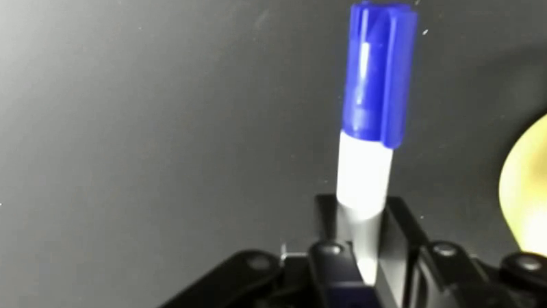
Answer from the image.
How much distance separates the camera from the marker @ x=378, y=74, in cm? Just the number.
13.9
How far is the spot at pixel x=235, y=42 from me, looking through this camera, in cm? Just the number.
22.8
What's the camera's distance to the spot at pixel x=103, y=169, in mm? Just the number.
264
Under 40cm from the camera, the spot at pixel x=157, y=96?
Yes
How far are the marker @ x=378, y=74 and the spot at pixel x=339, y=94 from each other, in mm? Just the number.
97
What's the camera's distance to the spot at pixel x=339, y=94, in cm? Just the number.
23.5
